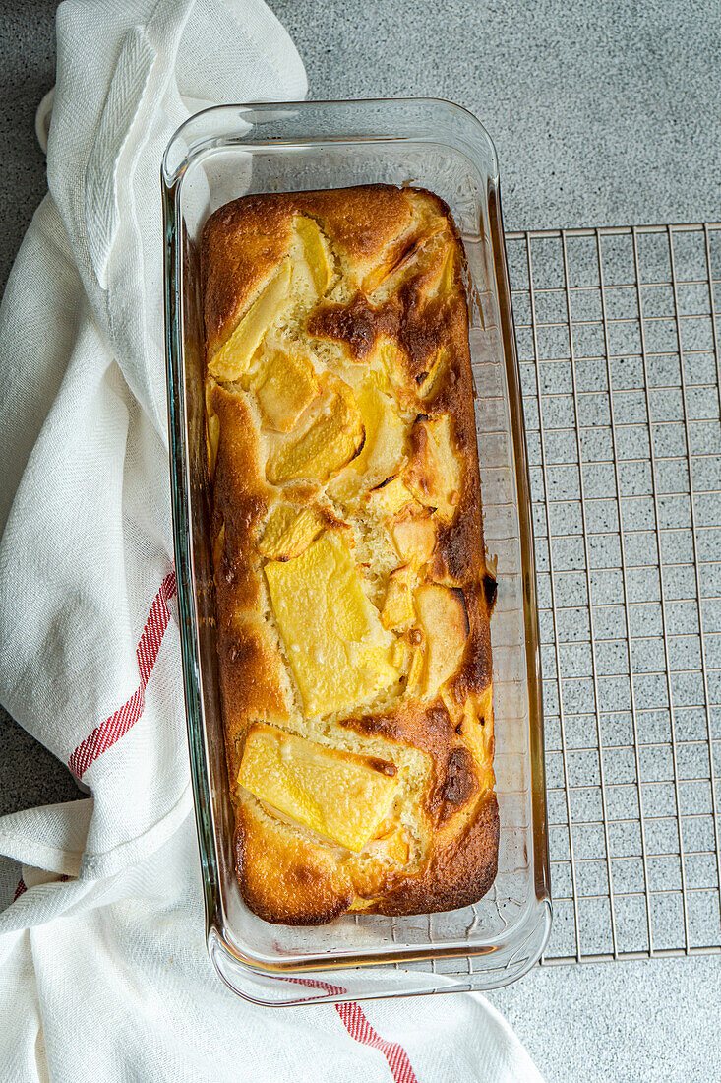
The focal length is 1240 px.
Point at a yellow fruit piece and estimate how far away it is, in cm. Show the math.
Pixel: (330, 627)
Edge pixels: (307, 549), (354, 705)
Span in the image = sqrt((354 - 307)^2 + (705 - 549)^2) = 163 px
Physical span: about 5.1 cm
Depth = focal length * physical span / span in the image = 1240 * 5.1 / 163 = 38.8 cm
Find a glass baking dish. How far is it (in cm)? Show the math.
Pixel: (507, 522)
Edge pixels: (331, 106), (396, 989)
Span in the image = sqrt((396 - 331)^2 + (989 - 106)^2) = 885 px
Physical span: about 29.6 cm
Depth = focal length * physical span / span in the image = 1240 * 29.6 / 885 = 41.5 cm
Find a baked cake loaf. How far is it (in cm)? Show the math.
Pixel: (347, 553)
Edge pixels: (326, 191), (369, 911)
Span in the image = sqrt((369 - 326)^2 + (911 - 191)^2) = 721 px
Physical span: about 23.2 cm
Depth = focal length * physical span / span in the image = 1240 * 23.2 / 721 = 39.9 cm
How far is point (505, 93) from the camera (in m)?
0.480
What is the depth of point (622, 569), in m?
0.469
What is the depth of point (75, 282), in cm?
44.6
